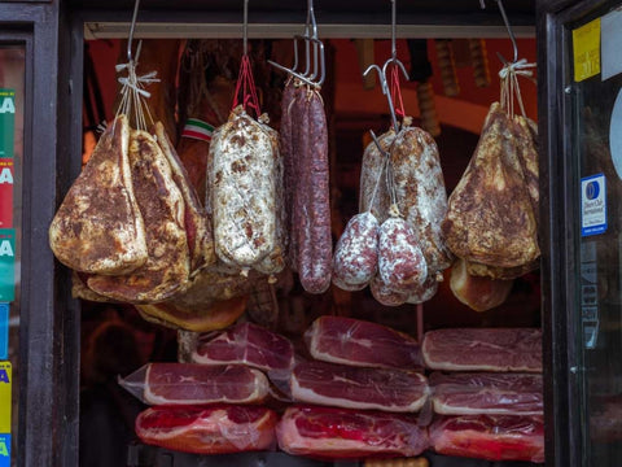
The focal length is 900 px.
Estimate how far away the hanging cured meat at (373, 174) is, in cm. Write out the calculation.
Opposite edges: (387, 131), (380, 222)
Physical span ≈ 36.4 cm
Apparent span = √((387 − 380)² + (222 − 131)²) = 91 px
Distance = focal length × physical span / apparent span = 900 × 36.4 / 91 = 360.0 cm
